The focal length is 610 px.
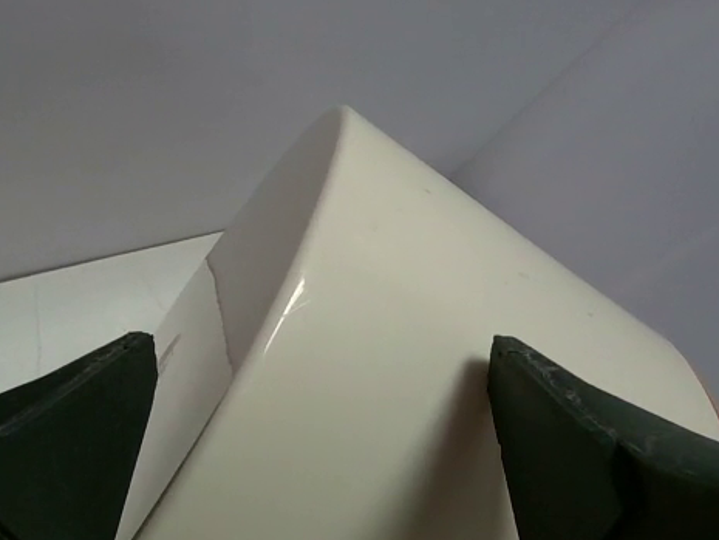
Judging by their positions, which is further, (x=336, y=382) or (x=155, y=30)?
(x=155, y=30)

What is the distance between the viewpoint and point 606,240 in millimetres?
733

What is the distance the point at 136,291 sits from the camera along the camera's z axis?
404mm

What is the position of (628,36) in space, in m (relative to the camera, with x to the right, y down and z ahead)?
(0.296, -0.257, 0.675)

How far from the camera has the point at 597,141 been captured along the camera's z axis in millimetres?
715

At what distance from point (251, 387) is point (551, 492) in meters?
0.056

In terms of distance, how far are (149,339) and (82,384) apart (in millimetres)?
39

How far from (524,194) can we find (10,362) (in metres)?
0.621

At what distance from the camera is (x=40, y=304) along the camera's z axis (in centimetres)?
35.4

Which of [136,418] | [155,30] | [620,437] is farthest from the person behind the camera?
[155,30]

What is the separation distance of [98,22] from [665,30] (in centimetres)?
61.9

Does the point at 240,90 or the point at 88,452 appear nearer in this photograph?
the point at 88,452

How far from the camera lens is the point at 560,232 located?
0.761m

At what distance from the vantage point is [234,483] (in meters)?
0.111

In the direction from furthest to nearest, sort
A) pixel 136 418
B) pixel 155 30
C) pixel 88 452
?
pixel 155 30 > pixel 136 418 > pixel 88 452

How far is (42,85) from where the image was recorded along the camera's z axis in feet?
0.811

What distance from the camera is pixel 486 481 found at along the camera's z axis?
0.451 feet

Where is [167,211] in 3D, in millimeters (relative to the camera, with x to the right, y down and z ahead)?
(-131, -40, 412)

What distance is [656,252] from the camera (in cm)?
70.7

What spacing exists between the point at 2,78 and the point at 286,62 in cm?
15.8

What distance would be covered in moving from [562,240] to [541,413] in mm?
693

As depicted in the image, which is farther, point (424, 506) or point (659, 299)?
point (659, 299)

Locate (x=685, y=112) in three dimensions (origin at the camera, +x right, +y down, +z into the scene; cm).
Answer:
(35.1, -17.0, 66.1)
